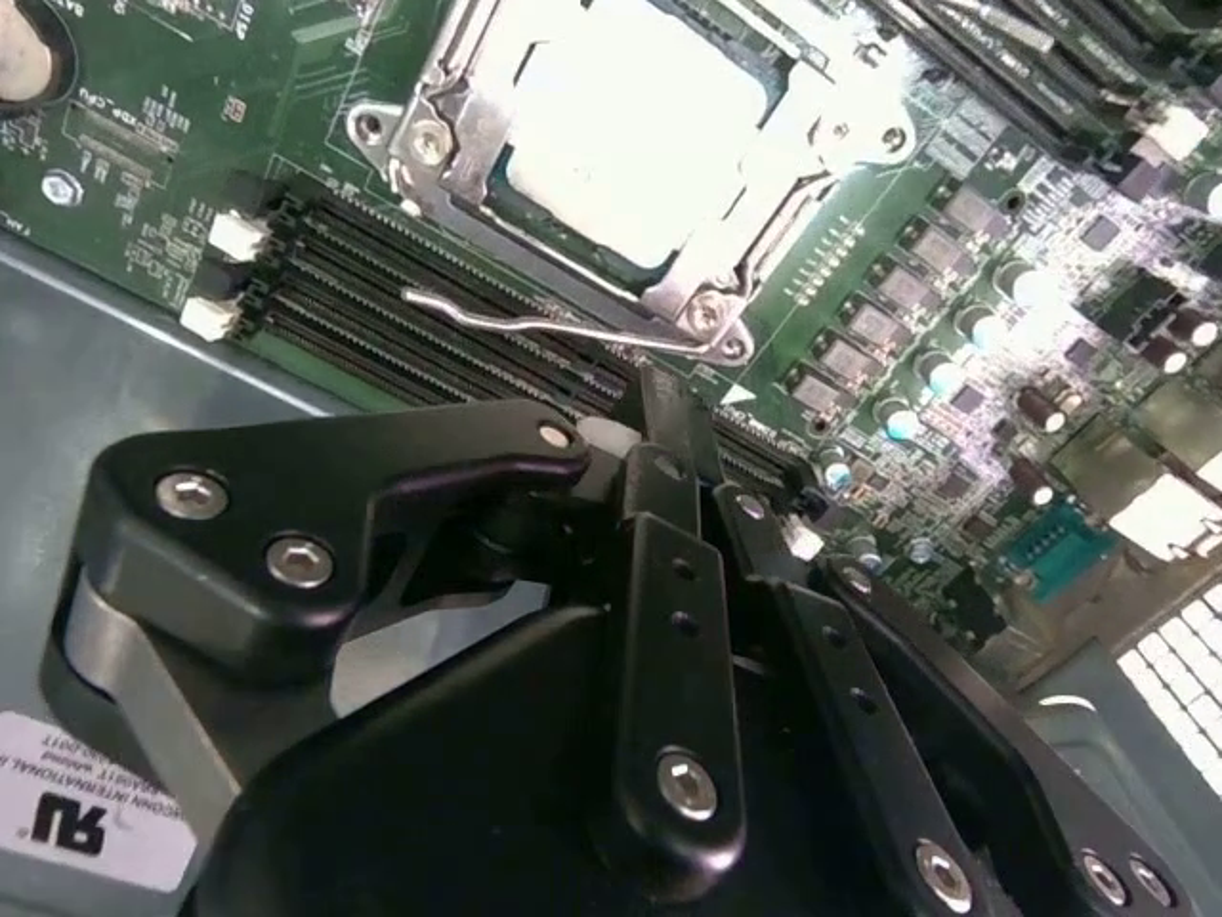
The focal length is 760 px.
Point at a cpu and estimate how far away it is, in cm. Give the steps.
Location: (640, 125)
Opposite edges: (527, 68), (734, 187)
Span in pixels = √((734 - 527)² + (187 - 68)²) = 239 px
Actual span ≈ 4.8 cm
Distance = focal length × actual span / span in pixels = 760 × 4.8 / 239 = 15.3 cm
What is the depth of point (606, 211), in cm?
16.0
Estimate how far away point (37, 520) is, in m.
0.21
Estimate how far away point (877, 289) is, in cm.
17.2
